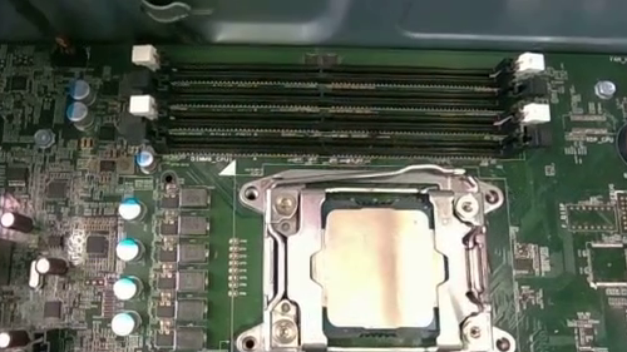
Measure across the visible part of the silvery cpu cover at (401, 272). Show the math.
Real span ≈ 8.4 cm
Opposite edges: (263, 279), (489, 269)
Apparent span = √((489 − 263)² + (279 − 269)²) = 226 px
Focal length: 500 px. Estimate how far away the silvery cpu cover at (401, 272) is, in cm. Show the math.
Depth = focal length × real span / apparent span = 500 × 8.4 / 226 = 18.6 cm
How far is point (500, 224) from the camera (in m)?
0.193
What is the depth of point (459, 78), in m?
0.200
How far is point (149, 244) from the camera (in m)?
0.188
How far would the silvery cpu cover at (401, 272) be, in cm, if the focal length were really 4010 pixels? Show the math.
Depth = focal length × real span / apparent span = 4010 × 8.4 / 226 = 149.0 cm
